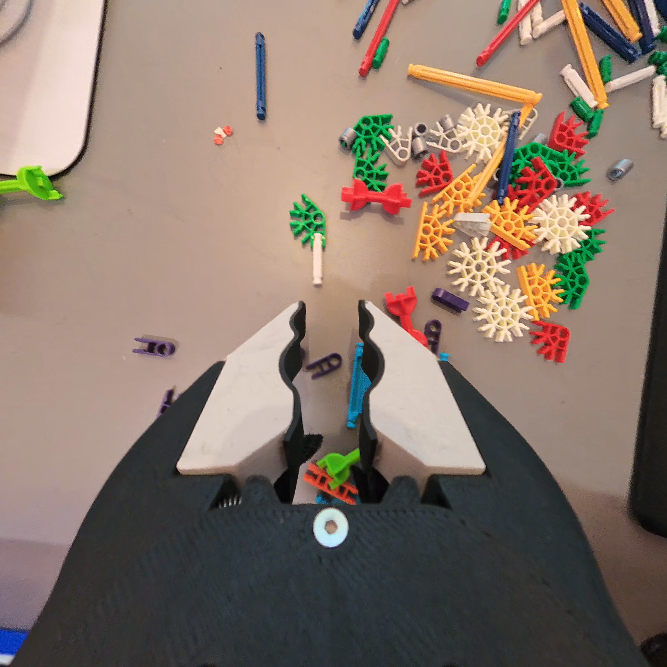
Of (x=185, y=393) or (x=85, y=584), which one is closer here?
(x=85, y=584)

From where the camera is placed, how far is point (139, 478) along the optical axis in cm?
6.0

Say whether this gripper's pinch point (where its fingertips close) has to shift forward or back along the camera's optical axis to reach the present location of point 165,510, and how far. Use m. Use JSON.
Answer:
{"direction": "back", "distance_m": 0.097}

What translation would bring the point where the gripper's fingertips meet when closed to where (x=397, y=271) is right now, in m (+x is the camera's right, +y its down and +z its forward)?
(0.043, -0.026, 0.038)

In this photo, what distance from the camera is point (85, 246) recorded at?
0.18m

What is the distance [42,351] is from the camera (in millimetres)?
181

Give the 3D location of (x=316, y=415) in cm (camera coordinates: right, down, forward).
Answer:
(-1.1, 5.5, 18.6)

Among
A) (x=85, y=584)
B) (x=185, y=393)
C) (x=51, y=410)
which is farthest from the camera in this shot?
(x=51, y=410)

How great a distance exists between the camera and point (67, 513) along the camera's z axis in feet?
0.59

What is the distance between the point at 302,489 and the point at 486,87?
28.9 cm

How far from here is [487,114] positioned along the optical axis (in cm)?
19.3

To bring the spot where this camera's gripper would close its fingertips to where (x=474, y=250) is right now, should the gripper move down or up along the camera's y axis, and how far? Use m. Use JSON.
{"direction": "up", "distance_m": 0.040}

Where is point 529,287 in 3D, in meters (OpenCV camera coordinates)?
(0.130, -0.030, 0.185)

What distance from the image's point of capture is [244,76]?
18.9 cm

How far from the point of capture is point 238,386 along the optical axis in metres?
0.08

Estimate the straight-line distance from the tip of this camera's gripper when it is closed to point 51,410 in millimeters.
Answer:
195

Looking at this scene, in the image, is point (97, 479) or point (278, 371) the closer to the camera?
point (278, 371)

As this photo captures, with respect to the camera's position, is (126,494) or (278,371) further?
(278,371)

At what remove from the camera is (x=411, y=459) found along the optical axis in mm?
64

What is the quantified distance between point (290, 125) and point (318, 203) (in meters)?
0.06

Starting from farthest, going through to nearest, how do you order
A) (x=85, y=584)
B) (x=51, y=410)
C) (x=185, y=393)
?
(x=51, y=410)
(x=185, y=393)
(x=85, y=584)

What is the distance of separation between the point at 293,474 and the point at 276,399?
125 mm

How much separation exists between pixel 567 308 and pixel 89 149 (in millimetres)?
338

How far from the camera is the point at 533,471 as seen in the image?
62 millimetres

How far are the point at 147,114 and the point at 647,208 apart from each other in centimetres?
34.8

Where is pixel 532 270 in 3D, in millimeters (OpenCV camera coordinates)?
(133, -42, 187)

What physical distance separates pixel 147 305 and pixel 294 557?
18.8cm
